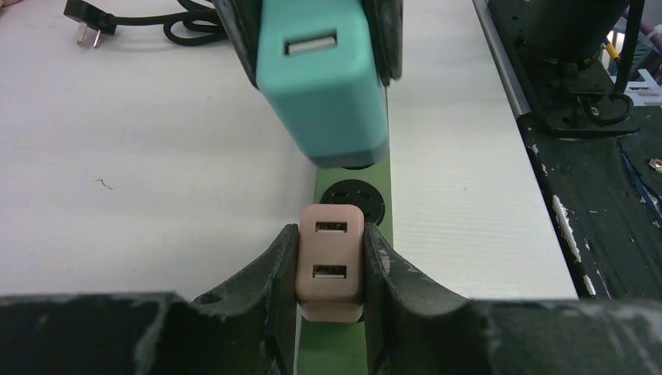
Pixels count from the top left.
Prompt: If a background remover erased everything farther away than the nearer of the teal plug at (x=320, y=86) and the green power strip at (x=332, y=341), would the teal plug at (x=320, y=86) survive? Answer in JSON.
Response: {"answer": "yes"}

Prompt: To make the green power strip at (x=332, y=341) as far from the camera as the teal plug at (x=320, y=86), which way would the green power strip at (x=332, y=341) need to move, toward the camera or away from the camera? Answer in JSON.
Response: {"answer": "toward the camera"}

